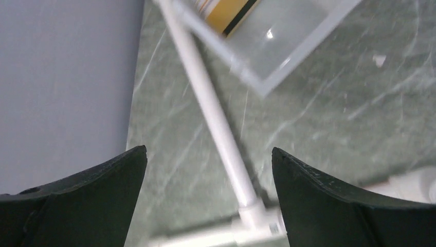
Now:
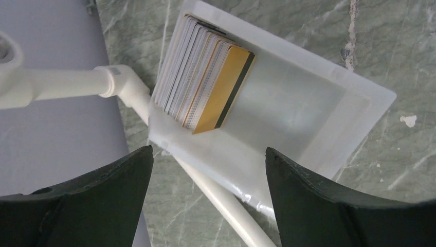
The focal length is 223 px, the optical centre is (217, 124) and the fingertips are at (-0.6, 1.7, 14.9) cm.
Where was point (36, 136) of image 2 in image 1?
out of view
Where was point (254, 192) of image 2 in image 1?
[244, 61]
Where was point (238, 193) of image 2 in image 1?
[228, 60]
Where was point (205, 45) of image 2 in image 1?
out of view
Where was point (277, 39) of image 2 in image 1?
out of view
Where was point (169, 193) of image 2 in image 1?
[161, 96]
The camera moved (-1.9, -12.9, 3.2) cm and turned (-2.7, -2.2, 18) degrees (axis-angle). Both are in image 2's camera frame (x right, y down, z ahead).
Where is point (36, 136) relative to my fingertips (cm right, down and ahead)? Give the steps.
Match in image 1: out of view, so can't triangulate
Estimated depth ≈ 23.0 cm
Right of the camera ≈ -19.0 cm
Down from the camera ≈ 1.2 cm
From the fingertips = (right, down, depth) - fingertips = (-19.0, 1.2, 23.0) - (-0.6, 1.7, 14.9) = (-18.4, -0.5, 8.1) cm
Would the fingertips close on that exact spot? no
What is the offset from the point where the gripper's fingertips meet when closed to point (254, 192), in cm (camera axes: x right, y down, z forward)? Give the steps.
Match in image 1: (244, 61)
Lens distortion: small
Corrected for the turn = (244, 61) rotated by (2.7, 2.2, -18) degrees = (230, 43)
Shift in y = 43 - 192 = -149 px
Pixels from centre = 43 - 124 = -81 px
Depth = (focal length · move down - pixels from centre · move ahead) / shift = (223 · (-12.9) - (-81) · 3.2) / (-149) = (-2876.7 - (-259.2)) / (-149) = -2617.5 / (-149) = 17.6 cm
Right of the camera = (x - centre x) · depth / focal length = (254 - 217) · 17.6 / 223 = 2.9 cm
Down from the camera = (y - centre y) · depth / focal length = (192 - 124) · 17.6 / 223 = 5.4 cm
From the fingertips = (right, down, depth) - fingertips = (2.9, 5.4, 17.6) - (-0.6, 1.7, 14.9) = (3.5, 3.7, 2.7) cm
Would the fingertips close on that exact spot? no
